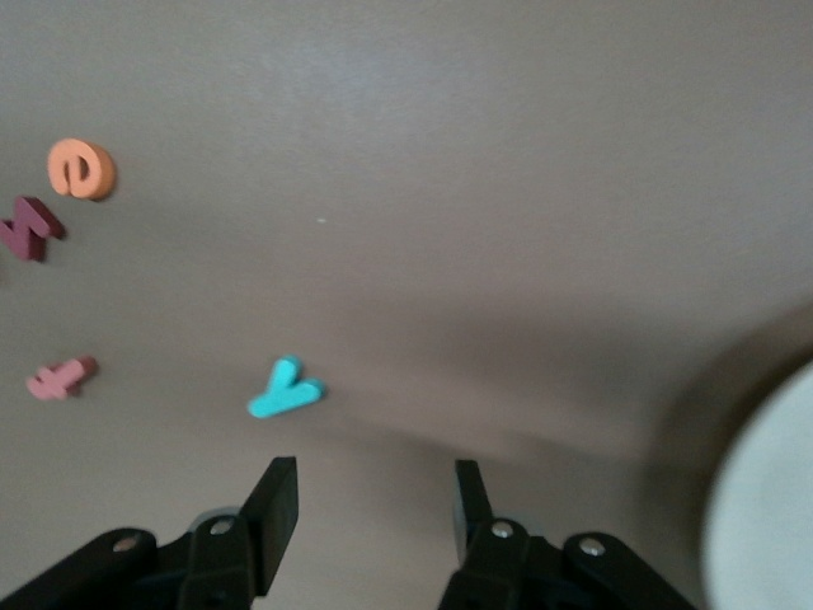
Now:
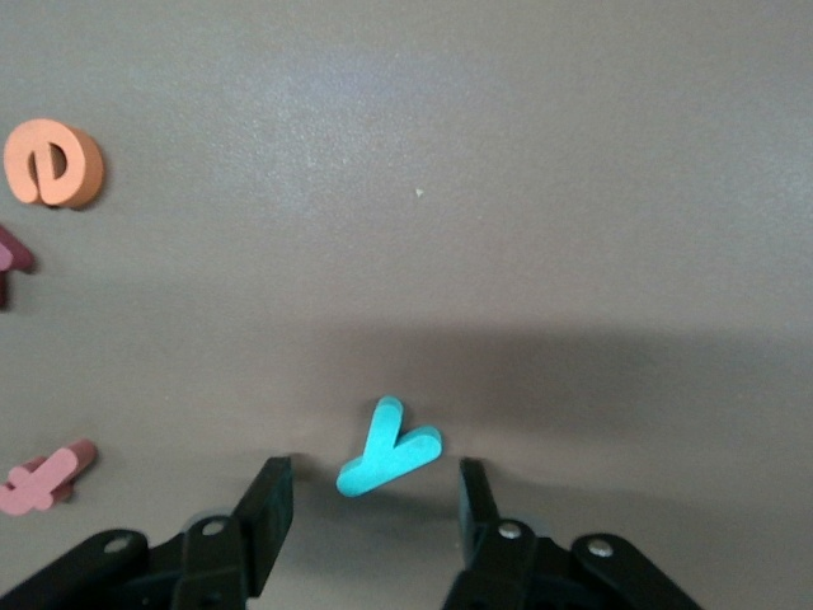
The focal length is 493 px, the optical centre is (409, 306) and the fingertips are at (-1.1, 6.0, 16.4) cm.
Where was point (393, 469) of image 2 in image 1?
[288, 403]
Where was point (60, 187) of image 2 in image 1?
[84, 186]
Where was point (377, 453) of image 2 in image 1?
[277, 391]
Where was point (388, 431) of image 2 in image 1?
[285, 378]
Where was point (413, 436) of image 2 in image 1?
[302, 384]
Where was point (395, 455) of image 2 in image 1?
[289, 395]
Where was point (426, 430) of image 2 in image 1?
[312, 381]
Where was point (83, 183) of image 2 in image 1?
[99, 185]
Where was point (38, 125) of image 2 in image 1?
[71, 143]
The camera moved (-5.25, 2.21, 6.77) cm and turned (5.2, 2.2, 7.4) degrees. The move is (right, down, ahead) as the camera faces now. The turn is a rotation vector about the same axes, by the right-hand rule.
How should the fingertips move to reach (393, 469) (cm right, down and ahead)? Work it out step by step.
Match in image 1: (288, 403)
Lens distortion: small
Without the rotation = (288, 403) rotated by (-5.2, -2.2, -7.4) degrees = (282, 468)
Parallax in x = 282 - 393 = -111 px
Pixels from centre = 282 - 409 = -127 px
Depth = (focal length × move right - pixels from centre × move ahead) / parallax = (493 × (-5.25) - (-127) × 6.77) / (-111) = (-2588.25 - (-859.79)) / (-111) = -1728.46 / (-111) = 15.6 cm
Right of the camera = (x - centre x) × depth / focal length = (393 - 409) × 15.6 / 493 = -0.5 cm
Down from the camera = (y - centre y) × depth / focal length = (469 - 306) × 15.6 / 493 = 5.2 cm
From the fingertips = (right, down, depth) - fingertips = (-0.5, 5.2, 15.6) - (-1.1, 6.0, 16.4) = (0.6, -0.8, -0.8) cm
Between the fingers? yes
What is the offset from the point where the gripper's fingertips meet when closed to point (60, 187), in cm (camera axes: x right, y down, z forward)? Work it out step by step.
Match in image 1: (84, 186)
Lens distortion: small
Without the rotation = (84, 186) rotated by (-5.2, -2.2, -7.4) degrees = (51, 274)
Parallax in y = 274 - 187 = 87 px
Pixels from centre = 274 - 306 = -32 px
Depth = (focal length × move down - pixels from centre × move ahead) / parallax = (493 × 2.21 - (-32) × 6.77) / 87 = (1089.53 - (-216.64)) / 87 = 1306.17 / 87 = 15.0 cm
Right of the camera = (x - centre x) × depth / focal length = (60 - 409) × 15.0 / 493 = -10.6 cm
Down from the camera = (y - centre y) × depth / focal length = (187 - 306) × 15.0 / 493 = -3.6 cm
From the fingertips = (right, down, depth) - fingertips = (-10.6, -3.6, 15.0) - (-1.1, 6.0, 16.4) = (-9.5, -9.6, -1.4) cm
Between the fingers? no
